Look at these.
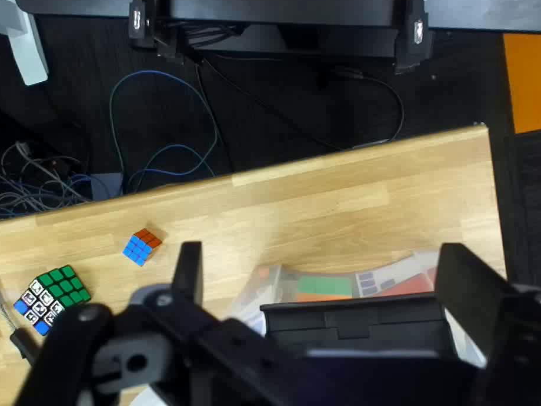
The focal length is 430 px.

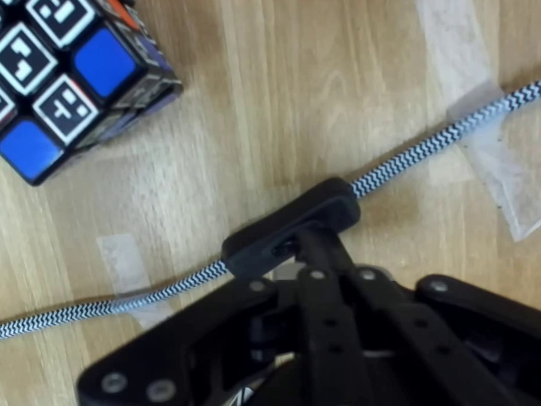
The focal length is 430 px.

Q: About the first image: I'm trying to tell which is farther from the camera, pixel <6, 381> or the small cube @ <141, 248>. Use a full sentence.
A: Of pixel <6, 381> and the small cube @ <141, 248>, the one farther from the camera is pixel <6, 381>.
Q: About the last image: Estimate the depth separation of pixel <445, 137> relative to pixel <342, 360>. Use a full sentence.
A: Depth-wise, pixel <445, 137> exceeds pixel <342, 360> by 3.3 in.
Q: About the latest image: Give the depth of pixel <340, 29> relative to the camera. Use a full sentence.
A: The distance from the camera to pixel <340, 29> is 6.4 in.
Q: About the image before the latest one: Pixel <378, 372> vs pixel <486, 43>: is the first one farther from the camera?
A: No.
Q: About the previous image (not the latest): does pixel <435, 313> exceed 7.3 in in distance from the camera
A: Yes.
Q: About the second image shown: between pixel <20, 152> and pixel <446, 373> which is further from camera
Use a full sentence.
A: Of the two, pixel <20, 152> and pixel <446, 373>, the farther is pixel <20, 152>.
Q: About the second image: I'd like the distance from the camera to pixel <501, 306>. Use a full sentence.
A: Pixel <501, 306> lies at roughly 4.5 in from the camera.
